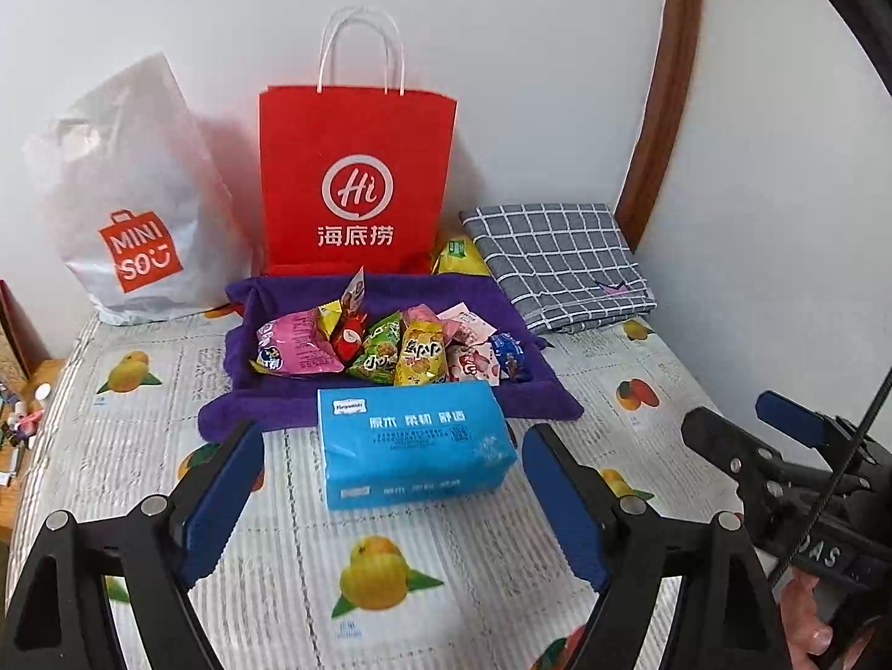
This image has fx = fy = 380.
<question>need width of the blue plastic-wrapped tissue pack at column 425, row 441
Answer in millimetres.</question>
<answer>96 millimetres</answer>
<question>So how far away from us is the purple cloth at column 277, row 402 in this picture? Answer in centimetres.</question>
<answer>32.1 centimetres</answer>
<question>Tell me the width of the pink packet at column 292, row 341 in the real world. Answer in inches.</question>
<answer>2.7 inches</answer>
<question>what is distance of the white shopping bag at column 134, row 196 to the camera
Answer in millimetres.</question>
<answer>313 millimetres</answer>
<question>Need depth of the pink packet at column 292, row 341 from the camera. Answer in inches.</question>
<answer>13.8 inches</answer>
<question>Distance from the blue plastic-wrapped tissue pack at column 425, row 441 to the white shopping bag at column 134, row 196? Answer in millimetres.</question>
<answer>372 millimetres</answer>
